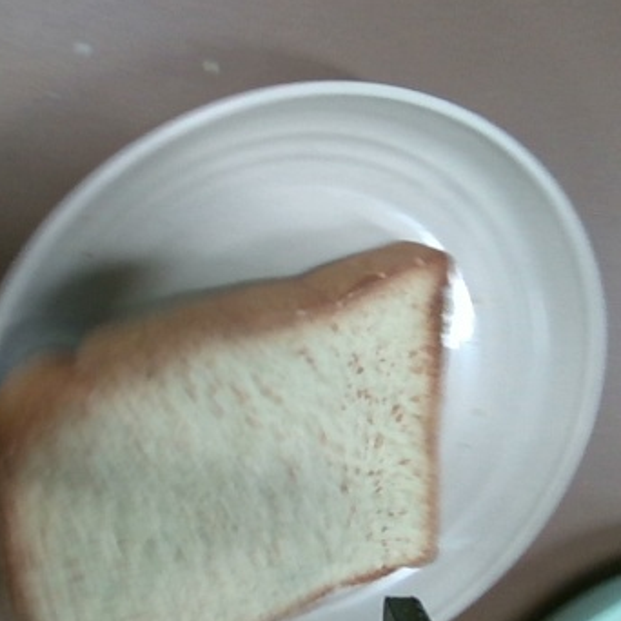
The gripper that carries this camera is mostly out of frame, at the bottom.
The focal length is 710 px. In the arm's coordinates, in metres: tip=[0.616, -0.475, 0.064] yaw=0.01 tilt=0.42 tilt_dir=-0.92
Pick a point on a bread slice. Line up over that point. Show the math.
Bread slice: pixel (198, 473)
Going straight down, the gripper lands at: (155, 531)
Error right in the picture: about 0.013 m
Error up in the picture: about 0.015 m
Picture right, in the arm's axes = (cos(yaw), sin(yaw)) = (cos(0.01), sin(0.01)) = (1.000, 0.010)
Picture up, in the arm's axes = (-sin(yaw), cos(yaw)) = (-0.010, 1.000)
Move = error right * picture right + error up * picture up = 0.013 * (1.000, 0.010) + 0.015 * (-0.010, 1.000) = (0.013, 0.015) m
New position = tip + move = (0.616, -0.475) + (0.013, 0.015) = (0.629, -0.460) m
Distance to move = sqrt(0.013^2 + 0.015^2) = 0.01985 m
Lined up before the move (within 0.02 m)? 0.01985 < 0.02, so yes
